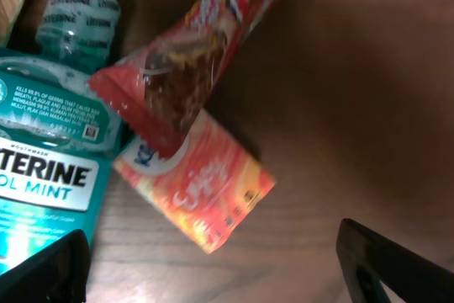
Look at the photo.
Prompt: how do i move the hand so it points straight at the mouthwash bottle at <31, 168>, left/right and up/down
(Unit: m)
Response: 0.077 meters left and 0.014 meters up

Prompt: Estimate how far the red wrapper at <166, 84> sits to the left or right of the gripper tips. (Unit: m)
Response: 0.018 meters left

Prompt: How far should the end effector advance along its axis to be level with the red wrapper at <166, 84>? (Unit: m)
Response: 0.056 meters

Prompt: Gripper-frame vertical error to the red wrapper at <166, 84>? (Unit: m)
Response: 0.046 meters up

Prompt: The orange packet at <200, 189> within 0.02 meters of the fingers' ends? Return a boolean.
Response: false

